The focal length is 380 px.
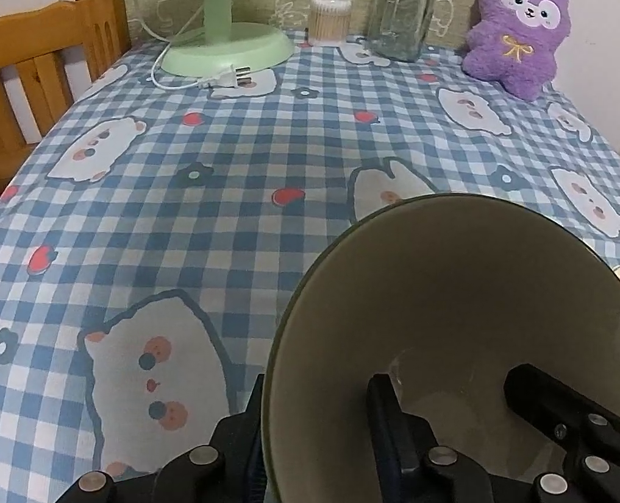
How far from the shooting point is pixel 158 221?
0.240 meters

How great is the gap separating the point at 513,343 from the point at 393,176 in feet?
0.607

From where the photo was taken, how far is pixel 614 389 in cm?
9.4

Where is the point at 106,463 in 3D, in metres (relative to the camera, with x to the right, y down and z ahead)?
(-0.100, 0.099, 0.140)

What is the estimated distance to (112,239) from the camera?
228 millimetres

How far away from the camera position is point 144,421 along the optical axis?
15.7 centimetres

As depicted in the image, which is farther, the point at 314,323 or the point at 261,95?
the point at 261,95

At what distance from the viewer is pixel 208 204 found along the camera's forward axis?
0.252m

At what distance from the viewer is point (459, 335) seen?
0.130 m

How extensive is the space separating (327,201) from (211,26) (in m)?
0.313

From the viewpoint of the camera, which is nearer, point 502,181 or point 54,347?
point 54,347

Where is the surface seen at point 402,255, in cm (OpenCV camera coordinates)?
(2.8, 0.1, 11.1)

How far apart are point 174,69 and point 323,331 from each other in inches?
16.51

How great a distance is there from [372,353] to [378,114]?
0.288m

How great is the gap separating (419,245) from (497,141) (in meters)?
0.303

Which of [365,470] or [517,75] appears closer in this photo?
[365,470]

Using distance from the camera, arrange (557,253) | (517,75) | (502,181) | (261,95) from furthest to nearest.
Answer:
(517,75) > (261,95) > (502,181) > (557,253)

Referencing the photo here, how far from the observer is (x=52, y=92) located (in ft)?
1.698

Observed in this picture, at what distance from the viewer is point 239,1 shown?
46.8cm

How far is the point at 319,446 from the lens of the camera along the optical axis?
89mm

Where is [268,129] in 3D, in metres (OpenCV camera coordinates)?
(-0.037, -0.108, 0.317)

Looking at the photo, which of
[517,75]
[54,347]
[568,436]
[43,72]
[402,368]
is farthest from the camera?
[43,72]
